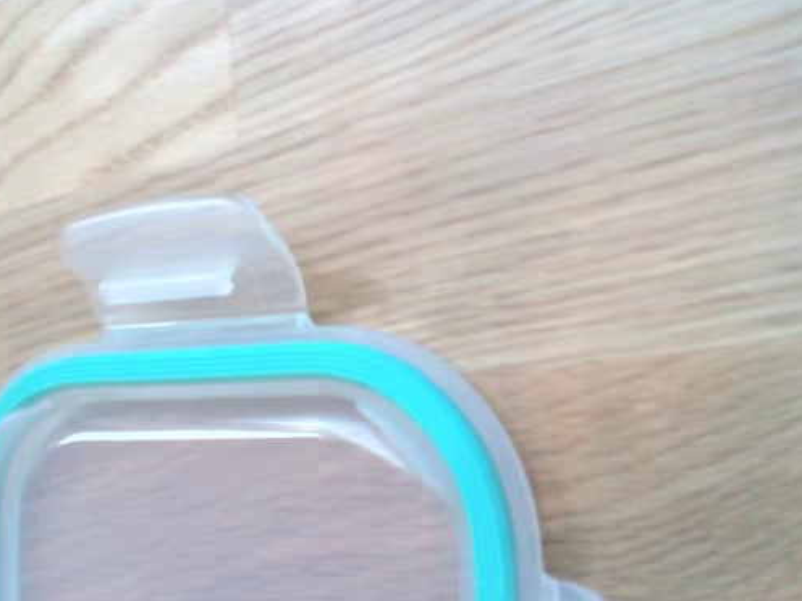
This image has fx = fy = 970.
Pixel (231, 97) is 0.0 cm above the table.
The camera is 15.3 cm above the table.
